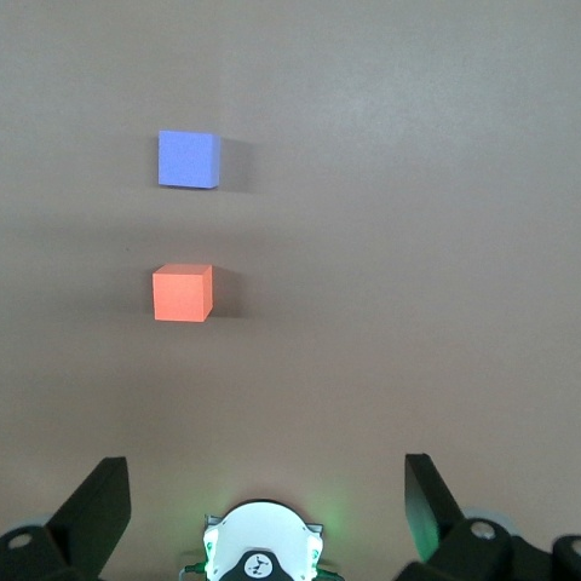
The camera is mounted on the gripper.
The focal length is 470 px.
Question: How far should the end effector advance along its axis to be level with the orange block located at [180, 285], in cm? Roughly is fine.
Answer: 41

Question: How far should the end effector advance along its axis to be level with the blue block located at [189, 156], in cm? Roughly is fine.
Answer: 39

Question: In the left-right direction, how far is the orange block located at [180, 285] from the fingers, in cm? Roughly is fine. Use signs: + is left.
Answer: 13

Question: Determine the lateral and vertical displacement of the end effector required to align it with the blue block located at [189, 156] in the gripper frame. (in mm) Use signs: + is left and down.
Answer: [108, -169]

